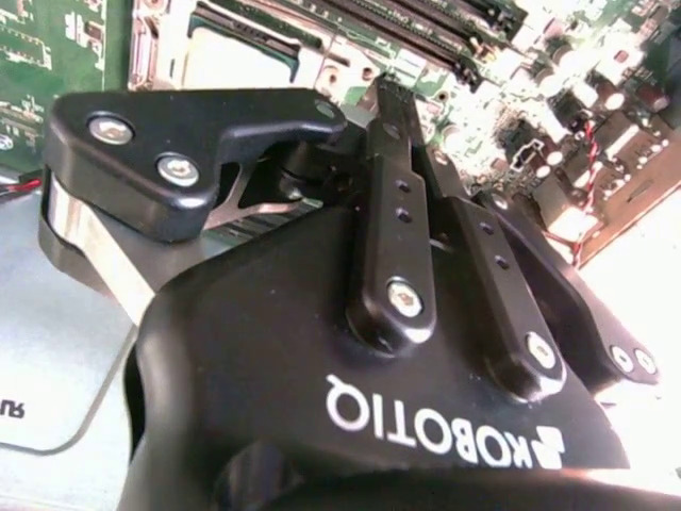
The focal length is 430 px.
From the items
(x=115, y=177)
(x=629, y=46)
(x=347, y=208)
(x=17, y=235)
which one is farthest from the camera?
(x=17, y=235)

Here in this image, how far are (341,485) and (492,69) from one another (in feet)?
0.482

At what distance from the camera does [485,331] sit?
2.84 inches

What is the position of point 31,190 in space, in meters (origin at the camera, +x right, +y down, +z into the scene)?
(-0.141, -0.029, 0.191)

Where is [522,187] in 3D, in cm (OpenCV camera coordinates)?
(8.7, -3.2, 20.0)

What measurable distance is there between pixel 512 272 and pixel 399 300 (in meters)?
0.032

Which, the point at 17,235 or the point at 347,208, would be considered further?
the point at 17,235

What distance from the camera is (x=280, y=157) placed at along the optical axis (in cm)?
10.4

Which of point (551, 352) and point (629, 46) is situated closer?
point (551, 352)

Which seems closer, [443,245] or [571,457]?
[571,457]

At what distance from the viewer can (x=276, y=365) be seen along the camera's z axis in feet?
0.178

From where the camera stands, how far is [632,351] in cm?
8.8

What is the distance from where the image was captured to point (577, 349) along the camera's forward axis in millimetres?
88

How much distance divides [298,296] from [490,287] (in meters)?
0.035

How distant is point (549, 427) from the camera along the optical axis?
0.066 meters

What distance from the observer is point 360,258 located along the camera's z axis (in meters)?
0.071

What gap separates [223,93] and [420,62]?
9.9 centimetres

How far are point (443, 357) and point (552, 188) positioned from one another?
0.152 metres

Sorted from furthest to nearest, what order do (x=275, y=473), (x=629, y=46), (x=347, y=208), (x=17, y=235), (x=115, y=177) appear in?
(x=17, y=235), (x=629, y=46), (x=347, y=208), (x=115, y=177), (x=275, y=473)

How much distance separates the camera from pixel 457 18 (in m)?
0.149

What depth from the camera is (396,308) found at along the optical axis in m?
0.062

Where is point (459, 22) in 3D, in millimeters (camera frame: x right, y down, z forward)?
(43, -82, 149)
